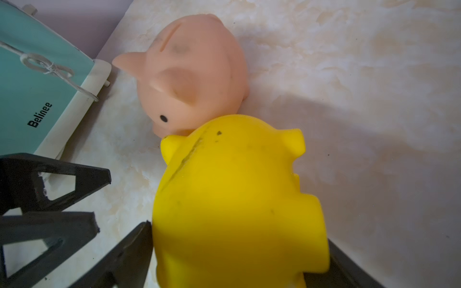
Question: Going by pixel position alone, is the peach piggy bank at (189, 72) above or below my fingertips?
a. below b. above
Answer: b

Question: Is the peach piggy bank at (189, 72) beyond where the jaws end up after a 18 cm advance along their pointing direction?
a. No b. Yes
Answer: a

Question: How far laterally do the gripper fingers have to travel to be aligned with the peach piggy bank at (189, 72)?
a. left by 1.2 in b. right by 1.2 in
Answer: a

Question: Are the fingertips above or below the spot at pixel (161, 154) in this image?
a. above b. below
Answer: b

